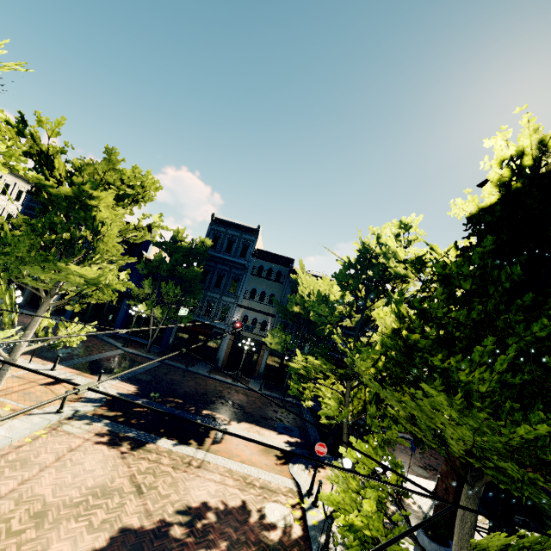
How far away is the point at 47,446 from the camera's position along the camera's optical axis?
30.0ft

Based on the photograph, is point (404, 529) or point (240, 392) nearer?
point (404, 529)

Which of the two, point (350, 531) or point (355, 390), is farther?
point (355, 390)

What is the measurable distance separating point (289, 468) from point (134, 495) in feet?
21.4

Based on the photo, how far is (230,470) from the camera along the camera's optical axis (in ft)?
35.4

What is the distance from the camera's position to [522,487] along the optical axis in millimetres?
3311

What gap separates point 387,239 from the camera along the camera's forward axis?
609 centimetres

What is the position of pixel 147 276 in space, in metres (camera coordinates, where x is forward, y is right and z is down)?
(27.89, -12.94, 0.13)

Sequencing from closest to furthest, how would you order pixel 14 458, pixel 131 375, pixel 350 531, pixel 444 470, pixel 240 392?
1. pixel 350 531
2. pixel 14 458
3. pixel 444 470
4. pixel 131 375
5. pixel 240 392

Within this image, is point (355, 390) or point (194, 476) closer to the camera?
point (194, 476)

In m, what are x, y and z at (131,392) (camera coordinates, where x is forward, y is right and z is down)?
(15.21, -7.96, 6.44)

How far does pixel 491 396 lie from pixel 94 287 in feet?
36.8

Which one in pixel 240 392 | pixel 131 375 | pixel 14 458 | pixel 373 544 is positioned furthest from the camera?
pixel 240 392

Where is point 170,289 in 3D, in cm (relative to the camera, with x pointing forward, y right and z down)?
(2336, -887, 120)

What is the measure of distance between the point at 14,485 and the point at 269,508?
290 inches

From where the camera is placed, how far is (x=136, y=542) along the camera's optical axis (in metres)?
6.75

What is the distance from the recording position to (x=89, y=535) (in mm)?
6570

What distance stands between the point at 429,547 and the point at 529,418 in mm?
8286

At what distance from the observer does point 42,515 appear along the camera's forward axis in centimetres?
674

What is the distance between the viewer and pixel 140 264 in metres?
24.3

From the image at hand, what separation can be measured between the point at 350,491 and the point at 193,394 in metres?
14.0

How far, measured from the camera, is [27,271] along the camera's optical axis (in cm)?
854

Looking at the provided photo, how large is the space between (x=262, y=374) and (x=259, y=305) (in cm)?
664
